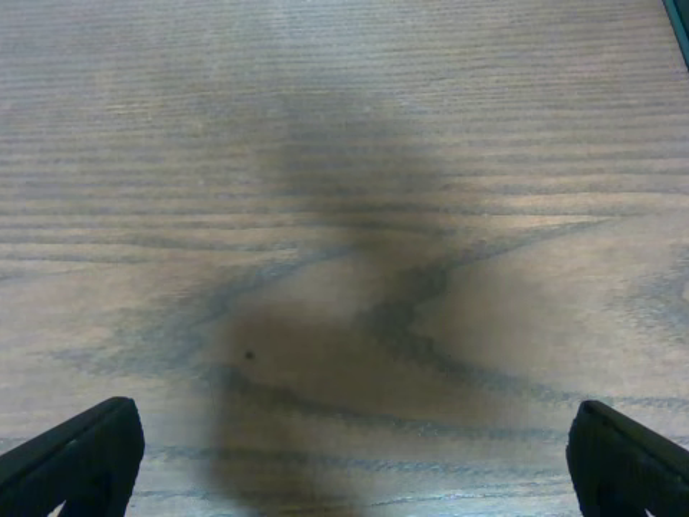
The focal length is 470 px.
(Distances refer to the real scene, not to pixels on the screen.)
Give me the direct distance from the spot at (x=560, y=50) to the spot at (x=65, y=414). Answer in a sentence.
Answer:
The Euclidean distance from the spot at (x=560, y=50) to the spot at (x=65, y=414) measures 10.7 inches.
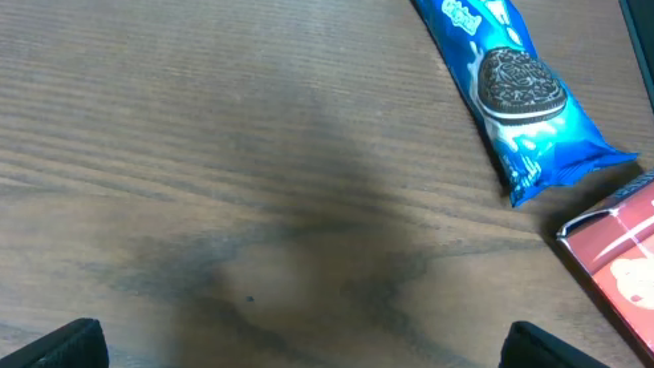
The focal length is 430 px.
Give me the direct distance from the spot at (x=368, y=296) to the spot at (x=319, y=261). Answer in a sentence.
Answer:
The Euclidean distance from the spot at (x=368, y=296) to the spot at (x=319, y=261) measures 1.1 inches.
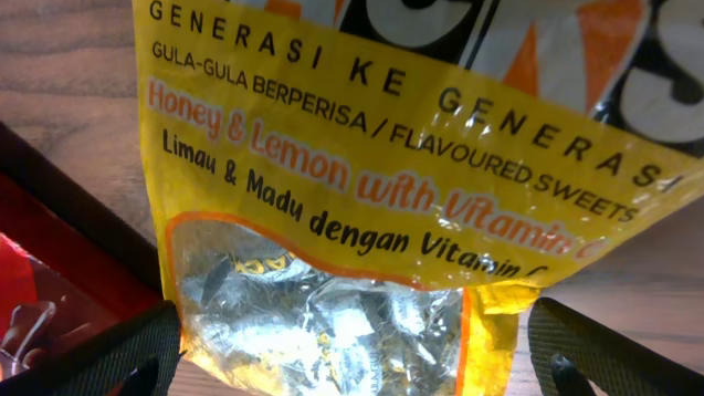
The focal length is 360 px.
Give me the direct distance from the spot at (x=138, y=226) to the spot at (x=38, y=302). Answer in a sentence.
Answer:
The Euclidean distance from the spot at (x=138, y=226) to the spot at (x=38, y=302) measures 1.4 inches.
